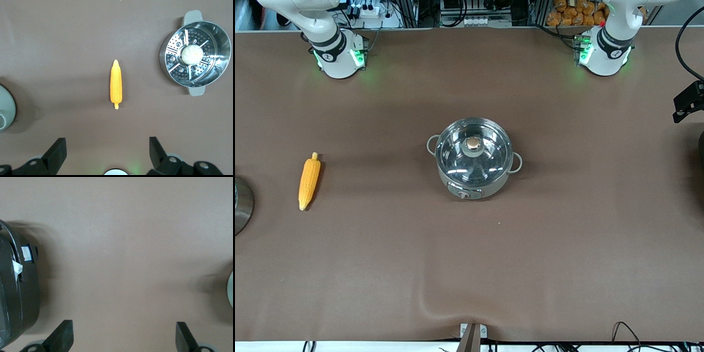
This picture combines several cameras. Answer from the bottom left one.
Q: gripper has to go right for the big black rice cooker at column 8, row 286? (yes/no)
A: no
Q: Along the direction of approach, how far does the big black rice cooker at column 8, row 286 lie ahead of the tips, in mm? Leave out the unit.
A: 294
